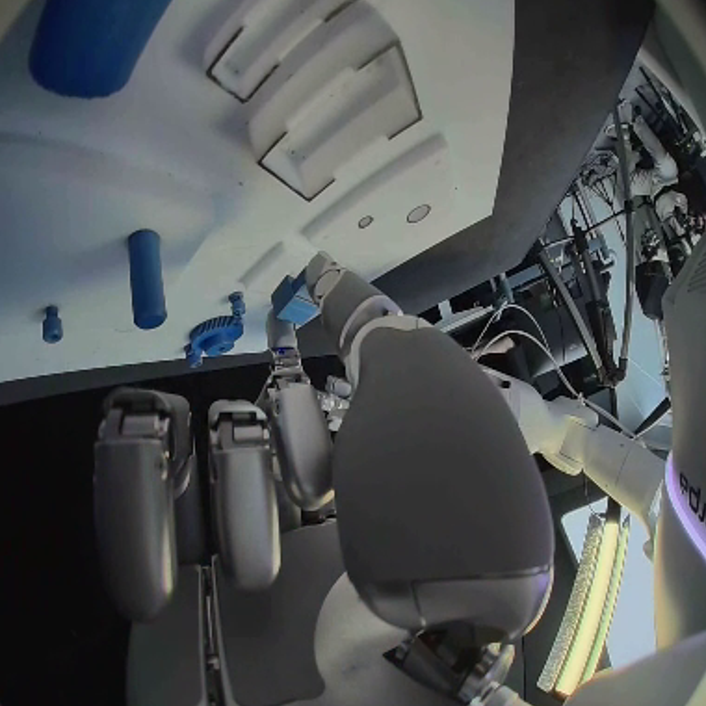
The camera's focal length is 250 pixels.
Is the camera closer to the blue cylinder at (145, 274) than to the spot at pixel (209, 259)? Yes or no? yes
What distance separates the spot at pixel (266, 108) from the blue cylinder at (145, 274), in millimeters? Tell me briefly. 77 mm or so.
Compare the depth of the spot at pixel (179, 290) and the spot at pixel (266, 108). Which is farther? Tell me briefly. The spot at pixel (179, 290) is deeper.
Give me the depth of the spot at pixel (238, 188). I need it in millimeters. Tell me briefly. Roughly 118 mm.
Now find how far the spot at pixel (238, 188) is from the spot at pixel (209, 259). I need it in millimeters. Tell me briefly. Around 57 mm.
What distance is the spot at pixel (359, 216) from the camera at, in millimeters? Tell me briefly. Its depth is about 174 mm.
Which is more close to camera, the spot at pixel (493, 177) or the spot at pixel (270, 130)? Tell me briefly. It looks like the spot at pixel (270, 130) is nearer.
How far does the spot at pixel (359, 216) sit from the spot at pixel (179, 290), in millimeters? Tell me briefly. The distance is about 145 mm.
